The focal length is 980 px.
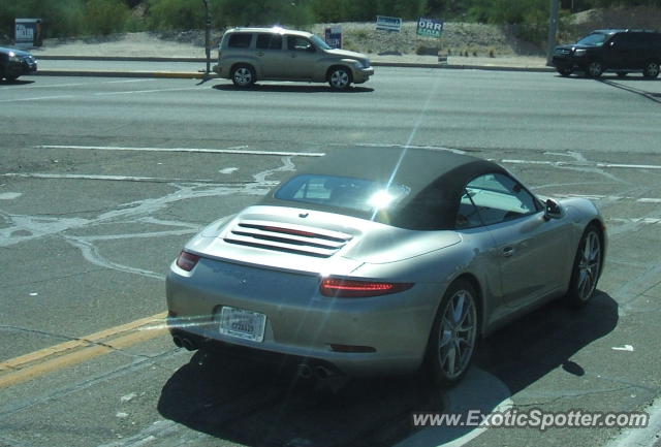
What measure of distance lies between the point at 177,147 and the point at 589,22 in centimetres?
4079

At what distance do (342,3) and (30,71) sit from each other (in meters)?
29.4

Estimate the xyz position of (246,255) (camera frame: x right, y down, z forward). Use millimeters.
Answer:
(-496, 189, 5750)

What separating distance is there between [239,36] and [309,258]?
76.2ft

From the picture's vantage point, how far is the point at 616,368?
21.1 ft

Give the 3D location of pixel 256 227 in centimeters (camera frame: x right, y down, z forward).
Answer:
(-46, 3, 604)

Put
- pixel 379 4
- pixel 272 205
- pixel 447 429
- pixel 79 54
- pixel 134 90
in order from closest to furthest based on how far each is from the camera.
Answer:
1. pixel 447 429
2. pixel 272 205
3. pixel 134 90
4. pixel 79 54
5. pixel 379 4

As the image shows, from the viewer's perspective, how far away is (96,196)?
40.2ft

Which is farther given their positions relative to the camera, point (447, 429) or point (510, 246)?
point (510, 246)

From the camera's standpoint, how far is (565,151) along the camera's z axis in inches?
647

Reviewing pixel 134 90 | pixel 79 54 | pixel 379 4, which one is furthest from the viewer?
pixel 379 4

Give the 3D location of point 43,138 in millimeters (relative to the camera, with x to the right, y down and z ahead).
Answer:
(-5076, -1500, 17281)

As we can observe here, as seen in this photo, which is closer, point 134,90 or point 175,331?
point 175,331

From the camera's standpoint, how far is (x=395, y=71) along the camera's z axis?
3481 cm

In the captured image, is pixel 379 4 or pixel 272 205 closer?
pixel 272 205

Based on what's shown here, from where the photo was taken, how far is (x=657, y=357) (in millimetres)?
6637

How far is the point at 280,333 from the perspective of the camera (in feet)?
17.9

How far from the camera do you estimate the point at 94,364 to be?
20.4 ft

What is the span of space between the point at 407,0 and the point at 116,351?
166 ft

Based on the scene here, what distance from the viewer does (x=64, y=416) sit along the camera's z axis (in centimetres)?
544

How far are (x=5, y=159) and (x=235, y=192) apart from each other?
4.48 meters

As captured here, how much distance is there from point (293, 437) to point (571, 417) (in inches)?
63.8

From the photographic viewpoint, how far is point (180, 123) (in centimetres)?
1944
